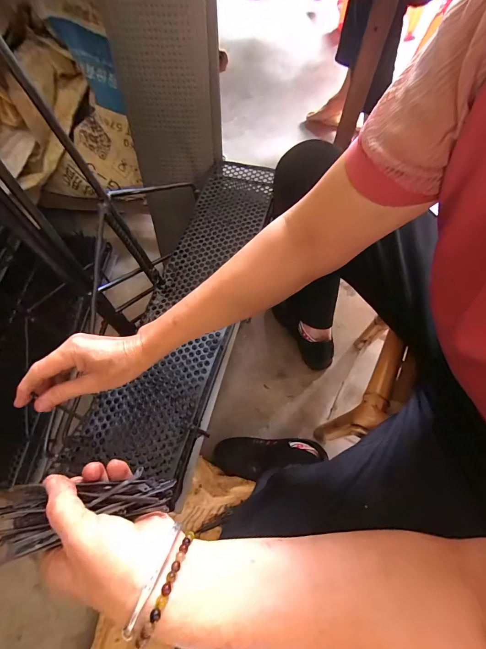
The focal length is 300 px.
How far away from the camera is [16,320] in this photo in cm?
68.6

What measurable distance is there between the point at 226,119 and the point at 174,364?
3.843ft

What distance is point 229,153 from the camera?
1.153 meters

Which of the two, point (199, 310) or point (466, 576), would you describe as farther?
point (199, 310)

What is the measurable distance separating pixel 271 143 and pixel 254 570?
1.334m

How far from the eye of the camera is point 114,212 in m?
0.381

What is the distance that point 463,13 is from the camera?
0.169 meters

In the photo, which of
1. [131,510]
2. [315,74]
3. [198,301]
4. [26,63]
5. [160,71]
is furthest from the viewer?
[315,74]

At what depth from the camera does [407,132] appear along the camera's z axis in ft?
0.678

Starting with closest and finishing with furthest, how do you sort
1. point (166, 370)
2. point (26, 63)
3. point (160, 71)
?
point (166, 370)
point (160, 71)
point (26, 63)

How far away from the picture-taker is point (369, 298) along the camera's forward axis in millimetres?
514

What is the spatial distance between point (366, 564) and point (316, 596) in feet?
0.136

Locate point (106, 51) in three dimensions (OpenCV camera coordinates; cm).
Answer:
(-27.3, -54.6, 60.0)

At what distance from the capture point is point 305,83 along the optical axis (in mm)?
1349

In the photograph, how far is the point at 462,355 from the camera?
0.267 metres

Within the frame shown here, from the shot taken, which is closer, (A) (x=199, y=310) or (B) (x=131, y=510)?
(B) (x=131, y=510)

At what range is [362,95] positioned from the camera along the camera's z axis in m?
0.608

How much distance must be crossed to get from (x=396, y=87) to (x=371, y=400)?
1.330ft

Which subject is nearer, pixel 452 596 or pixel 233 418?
pixel 452 596

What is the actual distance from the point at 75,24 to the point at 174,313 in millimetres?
638

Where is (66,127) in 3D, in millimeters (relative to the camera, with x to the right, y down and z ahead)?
(-446, -496, 756)

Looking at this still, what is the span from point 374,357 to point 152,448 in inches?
24.35

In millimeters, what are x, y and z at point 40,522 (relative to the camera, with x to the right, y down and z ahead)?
(-154, 151, 228)
